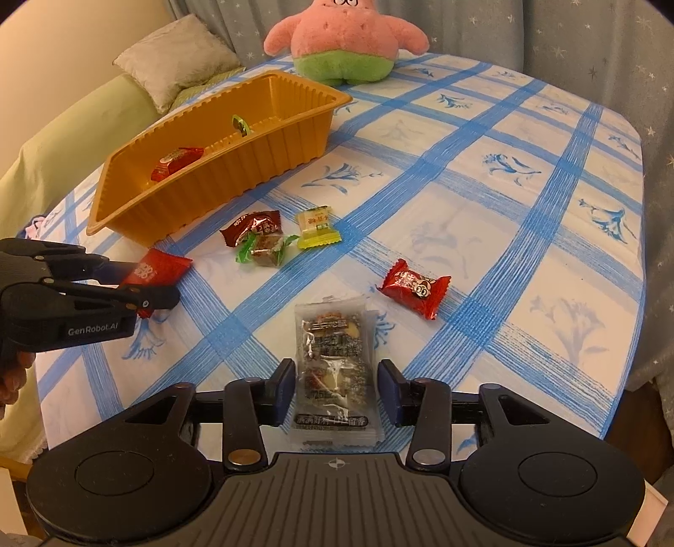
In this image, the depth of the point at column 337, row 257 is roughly 0.228 m.
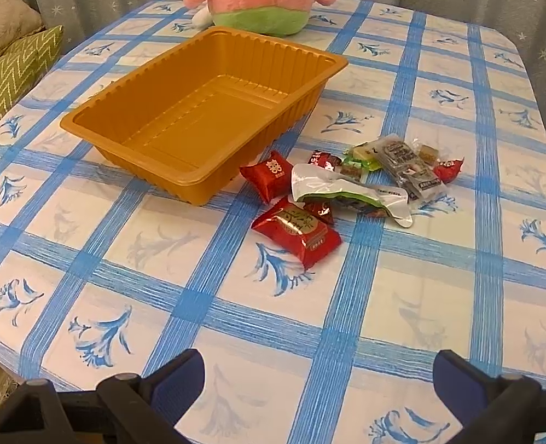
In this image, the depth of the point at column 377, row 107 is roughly 0.498 m.
